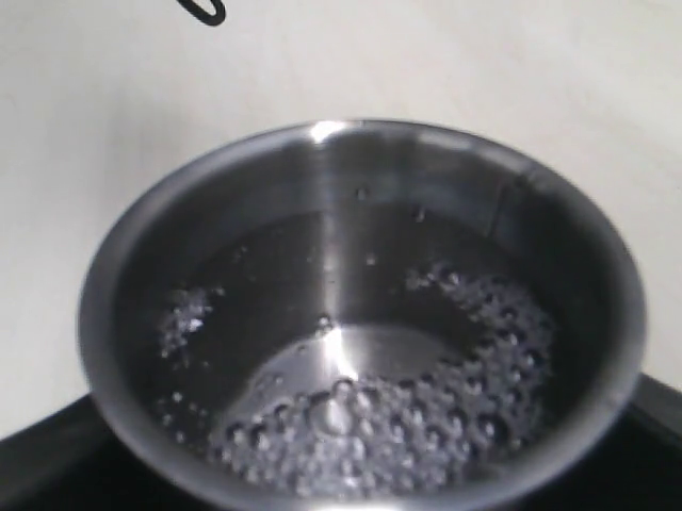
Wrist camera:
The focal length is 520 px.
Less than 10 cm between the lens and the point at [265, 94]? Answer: no
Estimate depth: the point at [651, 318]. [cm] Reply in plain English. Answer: Approximately 16.4 cm.
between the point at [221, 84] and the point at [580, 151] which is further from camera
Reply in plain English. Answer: The point at [221, 84] lies farther out.
